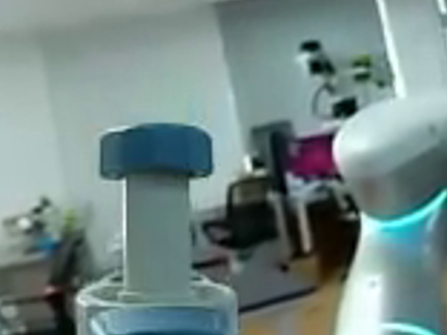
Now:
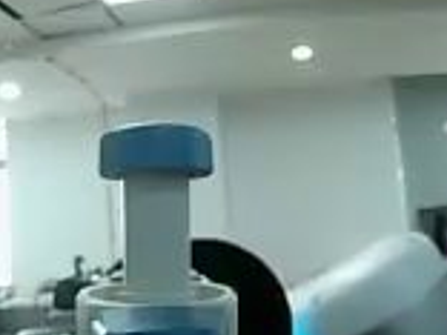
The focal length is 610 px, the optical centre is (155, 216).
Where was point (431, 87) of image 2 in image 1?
[255, 8]
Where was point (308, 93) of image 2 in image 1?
[130, 24]
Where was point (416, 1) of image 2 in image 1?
out of view
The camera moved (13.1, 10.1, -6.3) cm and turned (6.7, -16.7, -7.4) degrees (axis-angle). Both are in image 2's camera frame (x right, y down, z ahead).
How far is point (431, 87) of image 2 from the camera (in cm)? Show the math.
Same point in image 1: (255, 8)
Lens distortion: too large to triangulate
Depth ≈ 514.1 cm
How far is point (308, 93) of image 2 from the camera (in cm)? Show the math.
Same point in image 1: (130, 24)
Lens distortion: too large to triangulate
Depth ≈ 529.8 cm
